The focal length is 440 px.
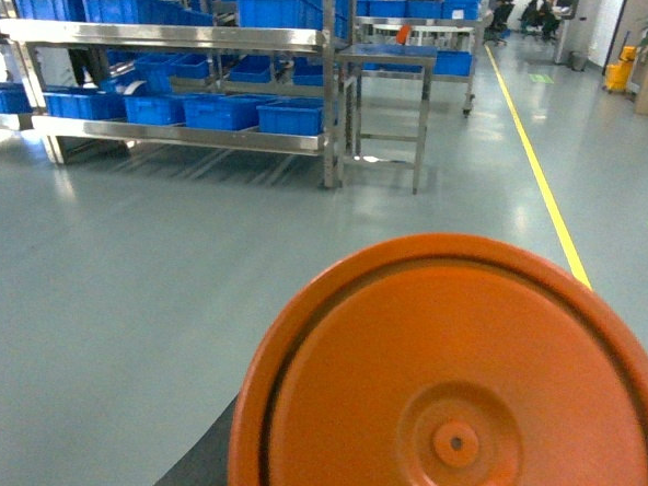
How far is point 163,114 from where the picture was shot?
271.0cm

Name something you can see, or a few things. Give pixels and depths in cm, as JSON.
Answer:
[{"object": "orange cap", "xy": [456, 383], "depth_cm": 8.3}]

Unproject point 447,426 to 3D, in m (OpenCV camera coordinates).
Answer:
(0.023, 0.034, 0.080)

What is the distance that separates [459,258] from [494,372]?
2.3 centimetres

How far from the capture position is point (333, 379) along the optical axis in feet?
0.279

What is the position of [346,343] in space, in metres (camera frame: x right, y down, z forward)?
(0.004, 0.020, 0.086)

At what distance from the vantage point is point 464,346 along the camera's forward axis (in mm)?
84

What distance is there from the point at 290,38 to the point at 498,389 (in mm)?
2379

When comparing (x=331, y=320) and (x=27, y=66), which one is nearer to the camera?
(x=331, y=320)

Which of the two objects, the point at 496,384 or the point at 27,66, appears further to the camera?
the point at 27,66

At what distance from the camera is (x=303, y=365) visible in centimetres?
8.6

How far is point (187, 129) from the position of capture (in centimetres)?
261.0

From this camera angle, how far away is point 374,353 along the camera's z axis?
0.280 feet

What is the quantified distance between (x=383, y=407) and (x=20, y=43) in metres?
3.366

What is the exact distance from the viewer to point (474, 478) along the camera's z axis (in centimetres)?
7.7

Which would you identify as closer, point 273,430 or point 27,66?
point 273,430

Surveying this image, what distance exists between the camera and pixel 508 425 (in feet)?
0.260

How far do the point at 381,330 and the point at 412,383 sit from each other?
0.012 m
